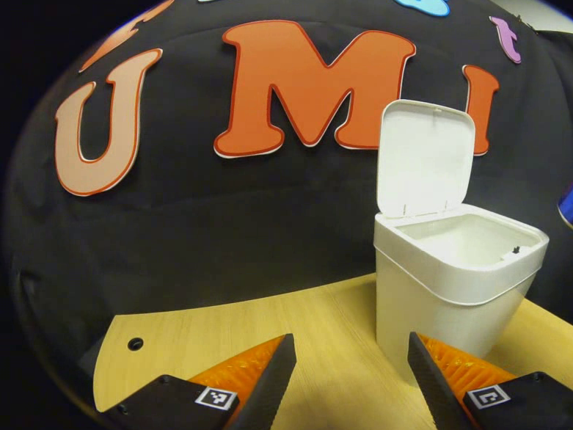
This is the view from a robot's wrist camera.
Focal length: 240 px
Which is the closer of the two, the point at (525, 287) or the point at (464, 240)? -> the point at (525, 287)
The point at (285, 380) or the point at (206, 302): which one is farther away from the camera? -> the point at (206, 302)
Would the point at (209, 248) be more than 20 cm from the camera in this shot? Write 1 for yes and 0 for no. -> 1
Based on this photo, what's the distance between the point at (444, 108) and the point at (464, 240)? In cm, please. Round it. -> 25 cm
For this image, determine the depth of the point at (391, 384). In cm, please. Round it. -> 26 cm
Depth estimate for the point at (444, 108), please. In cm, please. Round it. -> 26 cm
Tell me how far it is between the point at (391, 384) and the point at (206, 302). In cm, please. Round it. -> 46 cm
